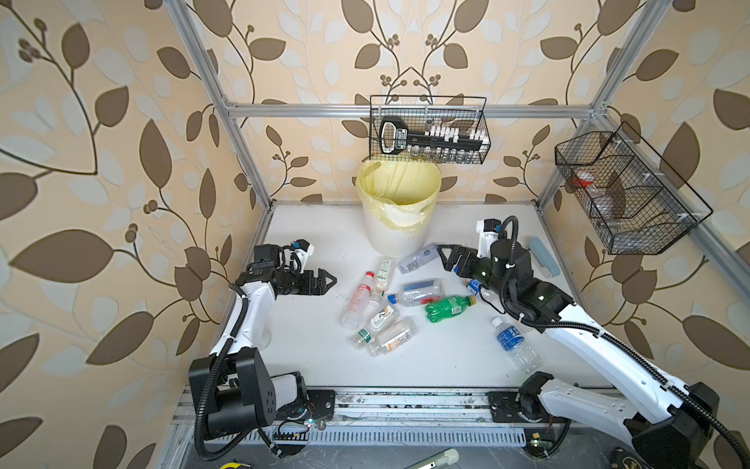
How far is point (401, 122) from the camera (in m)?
0.82
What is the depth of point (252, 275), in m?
0.60
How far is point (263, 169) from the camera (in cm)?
113.7
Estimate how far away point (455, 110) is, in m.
0.91
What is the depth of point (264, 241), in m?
1.11
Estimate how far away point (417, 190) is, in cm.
104.0
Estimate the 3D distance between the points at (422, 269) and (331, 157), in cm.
53.5
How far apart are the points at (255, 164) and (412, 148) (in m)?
0.63
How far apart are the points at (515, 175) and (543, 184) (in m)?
0.14
